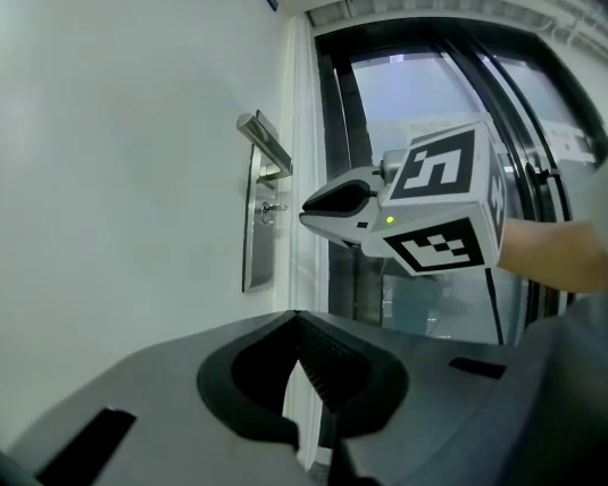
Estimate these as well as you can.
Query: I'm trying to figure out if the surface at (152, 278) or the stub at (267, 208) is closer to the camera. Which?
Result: the surface at (152, 278)
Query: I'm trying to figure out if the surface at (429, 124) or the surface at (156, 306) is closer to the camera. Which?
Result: the surface at (156, 306)
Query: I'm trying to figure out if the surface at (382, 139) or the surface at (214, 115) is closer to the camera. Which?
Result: the surface at (214, 115)
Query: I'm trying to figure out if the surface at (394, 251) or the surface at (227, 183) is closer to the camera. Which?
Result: the surface at (394, 251)
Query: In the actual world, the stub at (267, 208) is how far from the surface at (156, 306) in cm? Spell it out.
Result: twenty-one centimetres
